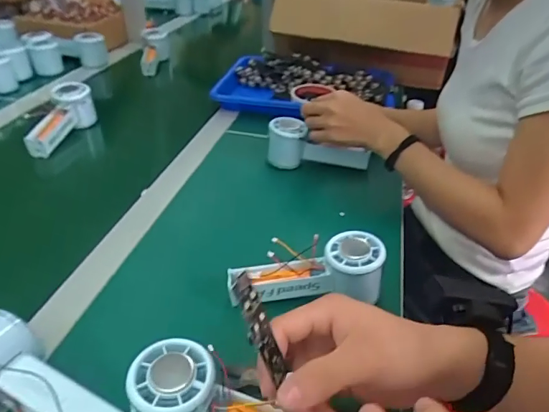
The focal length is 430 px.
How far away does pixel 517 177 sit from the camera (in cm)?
45.3

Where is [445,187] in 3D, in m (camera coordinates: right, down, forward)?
(0.202, -0.022, 0.499)

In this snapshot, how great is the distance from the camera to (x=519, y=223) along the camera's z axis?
468 mm

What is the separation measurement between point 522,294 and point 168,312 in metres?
0.51

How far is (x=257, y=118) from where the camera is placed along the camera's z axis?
780 mm

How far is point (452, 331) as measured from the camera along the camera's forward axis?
0.31 meters

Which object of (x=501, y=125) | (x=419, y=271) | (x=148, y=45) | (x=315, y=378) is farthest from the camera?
(x=148, y=45)

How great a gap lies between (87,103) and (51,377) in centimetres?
50.5

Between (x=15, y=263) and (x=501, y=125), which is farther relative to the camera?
(x=15, y=263)

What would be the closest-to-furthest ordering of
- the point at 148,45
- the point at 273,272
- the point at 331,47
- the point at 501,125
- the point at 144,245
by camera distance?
1. the point at 273,272
2. the point at 501,125
3. the point at 144,245
4. the point at 331,47
5. the point at 148,45

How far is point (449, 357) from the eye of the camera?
280 mm

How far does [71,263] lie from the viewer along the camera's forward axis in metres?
0.96

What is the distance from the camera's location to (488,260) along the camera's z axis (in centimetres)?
59.3

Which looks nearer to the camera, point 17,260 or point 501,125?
point 501,125

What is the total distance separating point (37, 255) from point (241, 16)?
1.55 metres

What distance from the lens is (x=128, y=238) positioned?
65.9cm

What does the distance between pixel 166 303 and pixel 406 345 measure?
369mm

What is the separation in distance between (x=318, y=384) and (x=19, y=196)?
2.602 feet

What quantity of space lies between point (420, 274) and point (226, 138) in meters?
0.37

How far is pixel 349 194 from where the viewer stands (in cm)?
62.7

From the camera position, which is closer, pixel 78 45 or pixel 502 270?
pixel 502 270

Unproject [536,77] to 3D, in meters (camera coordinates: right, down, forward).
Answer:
(0.274, -0.135, 0.433)

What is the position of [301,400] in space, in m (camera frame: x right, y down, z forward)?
(0.016, 0.117, 0.261)
